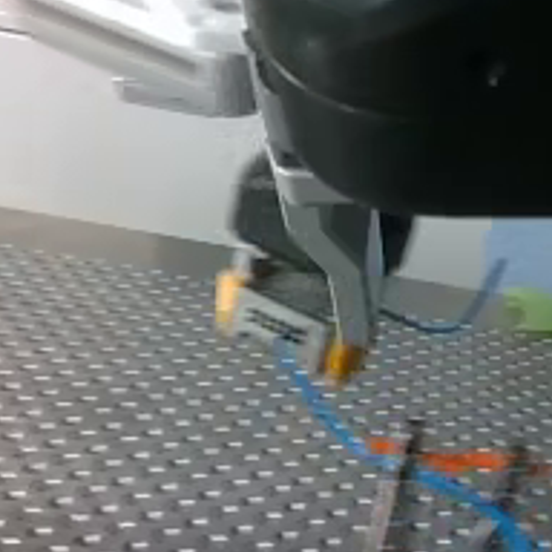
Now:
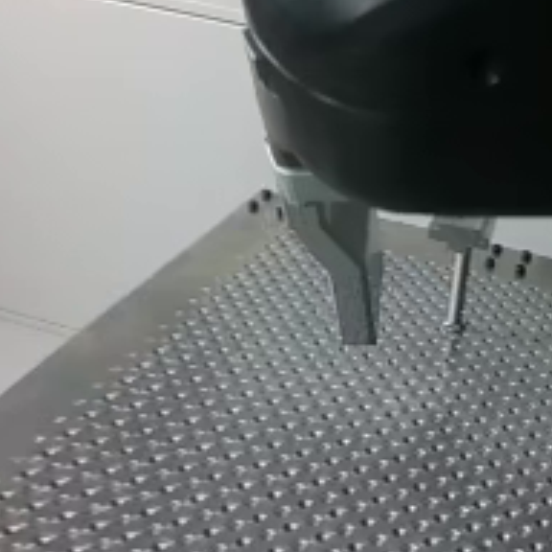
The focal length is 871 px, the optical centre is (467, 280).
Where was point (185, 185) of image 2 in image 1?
out of view
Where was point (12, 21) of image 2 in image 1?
out of view
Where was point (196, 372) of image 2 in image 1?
out of view
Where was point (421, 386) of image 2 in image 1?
out of view
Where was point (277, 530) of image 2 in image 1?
out of view
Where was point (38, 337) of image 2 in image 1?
out of view
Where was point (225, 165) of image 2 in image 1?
out of view
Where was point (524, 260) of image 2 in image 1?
out of view
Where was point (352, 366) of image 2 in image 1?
out of view
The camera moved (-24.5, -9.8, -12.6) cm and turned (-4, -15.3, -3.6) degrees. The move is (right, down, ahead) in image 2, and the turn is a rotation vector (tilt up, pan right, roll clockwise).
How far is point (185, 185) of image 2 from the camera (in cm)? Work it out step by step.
In image 1: out of view, so can't triangulate
Depth by eye ≈ 148.2 cm
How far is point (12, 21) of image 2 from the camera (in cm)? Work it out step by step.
In image 1: out of view, so can't triangulate
Depth by eye ≈ 140.6 cm
